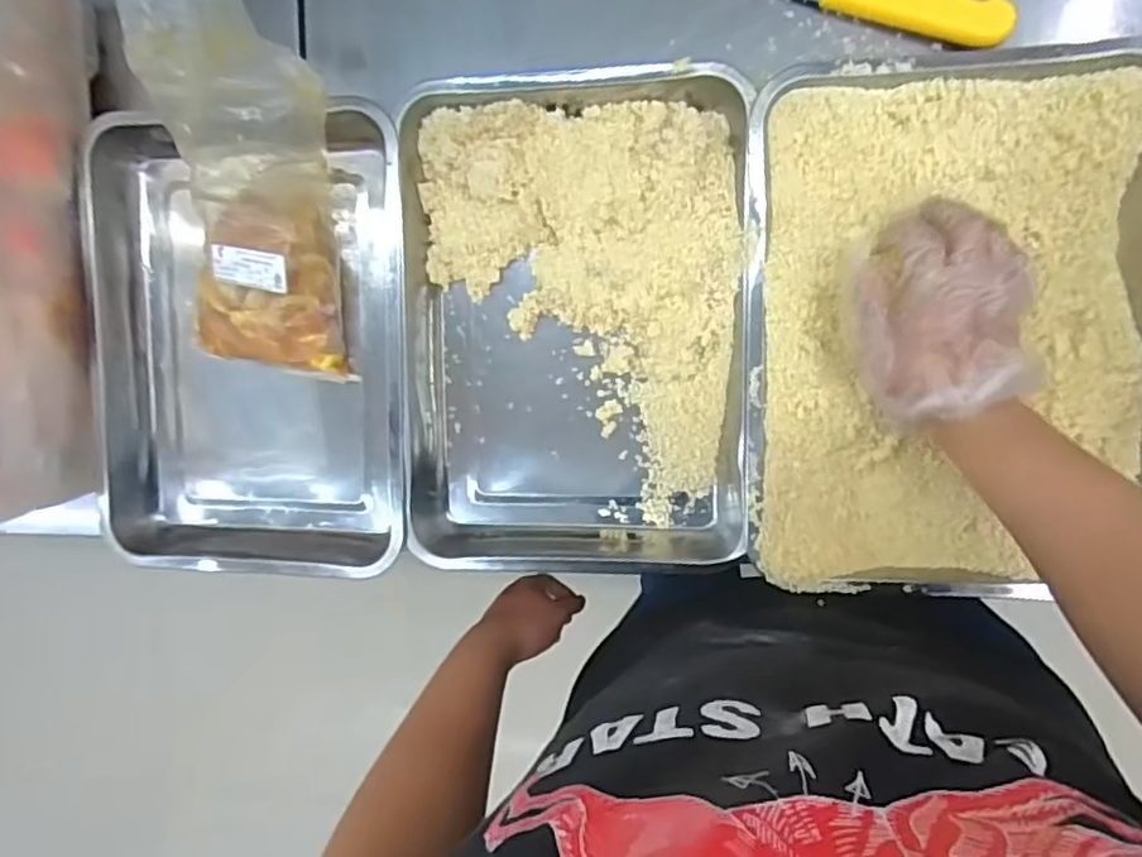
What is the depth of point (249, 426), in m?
0.604
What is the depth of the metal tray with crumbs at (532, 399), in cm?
59.4
